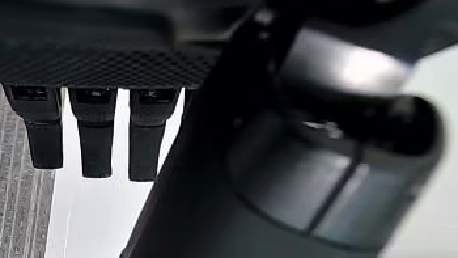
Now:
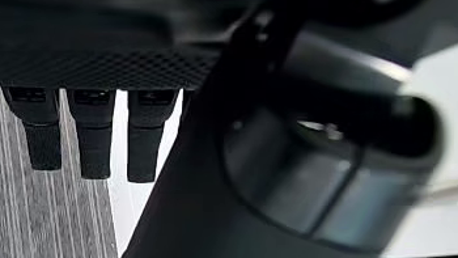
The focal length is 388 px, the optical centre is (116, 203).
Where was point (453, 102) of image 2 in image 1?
hidden
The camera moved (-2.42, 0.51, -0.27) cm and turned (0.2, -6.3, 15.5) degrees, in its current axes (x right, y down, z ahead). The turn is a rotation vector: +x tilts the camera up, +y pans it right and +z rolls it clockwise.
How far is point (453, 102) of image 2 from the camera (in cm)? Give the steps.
In image 1: hidden, so can't triangulate
Depth by eye ≈ 18.0 cm
